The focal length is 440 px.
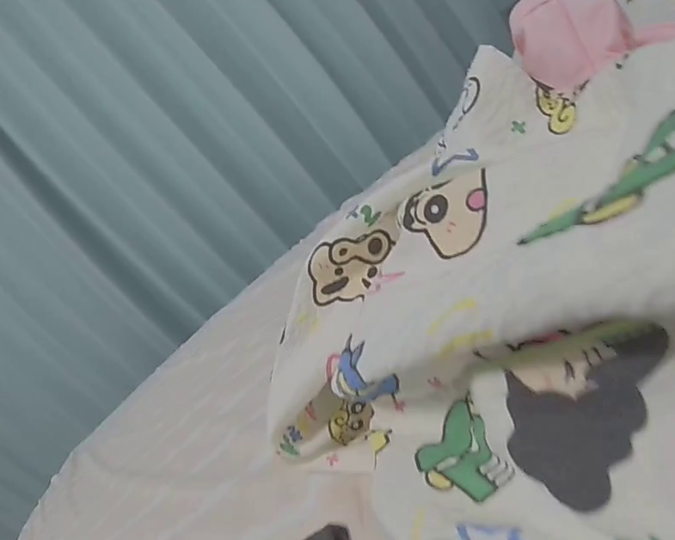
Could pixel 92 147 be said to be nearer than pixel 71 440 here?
Yes

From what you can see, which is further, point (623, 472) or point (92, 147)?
point (92, 147)

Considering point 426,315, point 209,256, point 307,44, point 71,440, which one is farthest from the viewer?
point 71,440

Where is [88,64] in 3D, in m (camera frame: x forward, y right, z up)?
(1.298, -0.757, 0.646)

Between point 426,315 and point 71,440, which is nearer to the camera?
point 426,315

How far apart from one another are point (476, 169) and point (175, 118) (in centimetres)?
138.0

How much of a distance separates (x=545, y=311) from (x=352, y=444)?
0.158 metres

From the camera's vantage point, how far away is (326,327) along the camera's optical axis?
0.213 metres

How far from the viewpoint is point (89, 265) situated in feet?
4.787

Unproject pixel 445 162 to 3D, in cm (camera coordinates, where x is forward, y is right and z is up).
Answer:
(18.3, 4.3, 4.5)

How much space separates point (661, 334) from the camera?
7.9cm

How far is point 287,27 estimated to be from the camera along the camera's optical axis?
1.304 m

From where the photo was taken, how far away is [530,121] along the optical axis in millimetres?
187

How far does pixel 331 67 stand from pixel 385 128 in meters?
0.242

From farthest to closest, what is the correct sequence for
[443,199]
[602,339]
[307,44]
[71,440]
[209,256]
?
[71,440] → [209,256] → [307,44] → [443,199] → [602,339]

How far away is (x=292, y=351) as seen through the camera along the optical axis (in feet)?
0.725

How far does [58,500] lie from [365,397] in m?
1.059

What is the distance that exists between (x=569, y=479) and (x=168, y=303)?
1.551 meters

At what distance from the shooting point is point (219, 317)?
1009 millimetres

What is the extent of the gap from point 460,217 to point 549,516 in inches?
3.90

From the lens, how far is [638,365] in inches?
3.23

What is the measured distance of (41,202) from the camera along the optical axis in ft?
4.573

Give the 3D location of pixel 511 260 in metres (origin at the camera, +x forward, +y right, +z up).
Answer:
(0.097, 0.039, 0.003)
